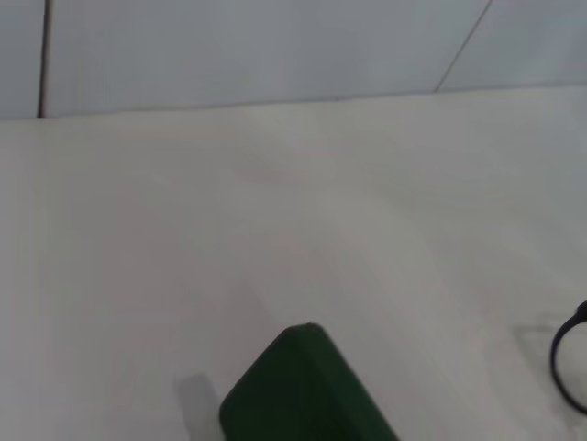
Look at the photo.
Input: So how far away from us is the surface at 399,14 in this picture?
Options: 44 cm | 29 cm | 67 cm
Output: 44 cm
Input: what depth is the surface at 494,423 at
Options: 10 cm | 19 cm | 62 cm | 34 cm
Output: 34 cm
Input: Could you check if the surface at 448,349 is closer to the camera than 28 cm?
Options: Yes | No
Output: No
